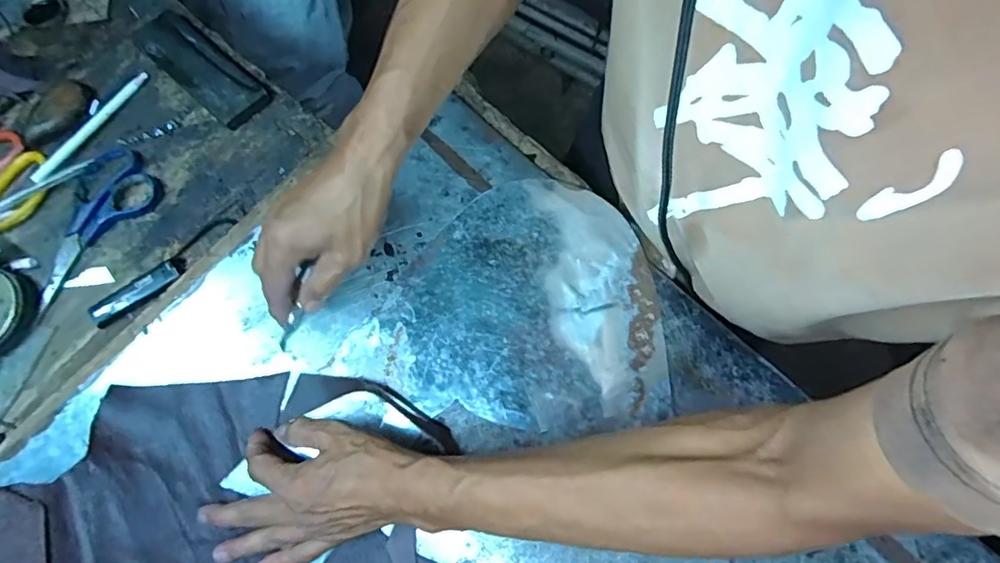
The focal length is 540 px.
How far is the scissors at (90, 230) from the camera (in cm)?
49.2
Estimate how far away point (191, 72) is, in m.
0.530
